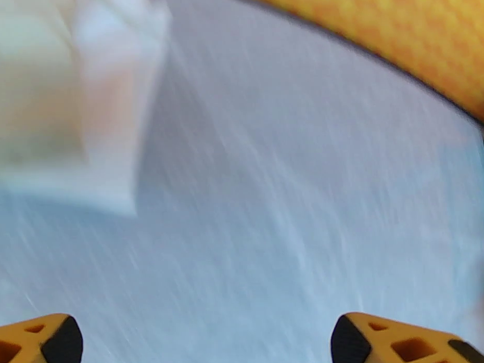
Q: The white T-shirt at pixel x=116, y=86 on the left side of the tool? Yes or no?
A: Yes
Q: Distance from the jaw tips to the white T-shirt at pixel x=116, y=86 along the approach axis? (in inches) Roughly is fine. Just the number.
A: 8
